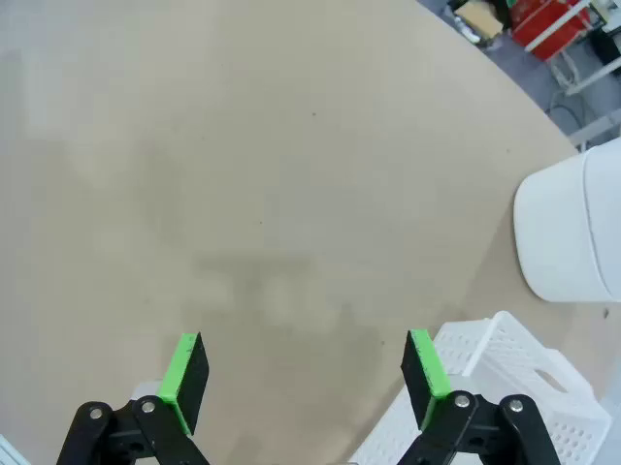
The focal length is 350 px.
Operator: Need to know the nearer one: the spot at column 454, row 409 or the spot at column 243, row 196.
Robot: The spot at column 454, row 409.
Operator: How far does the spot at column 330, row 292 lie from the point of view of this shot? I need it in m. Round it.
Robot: Roughly 0.25 meters.
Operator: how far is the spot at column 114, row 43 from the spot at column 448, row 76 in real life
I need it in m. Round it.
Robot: Roughly 0.32 meters.
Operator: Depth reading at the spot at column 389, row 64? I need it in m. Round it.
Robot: Roughly 0.29 meters.
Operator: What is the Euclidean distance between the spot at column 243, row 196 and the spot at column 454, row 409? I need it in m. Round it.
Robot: Roughly 0.20 meters.
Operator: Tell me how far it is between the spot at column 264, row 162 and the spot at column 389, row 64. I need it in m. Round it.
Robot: Roughly 0.15 meters.
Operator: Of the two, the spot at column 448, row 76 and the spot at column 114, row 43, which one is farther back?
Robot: The spot at column 448, row 76.
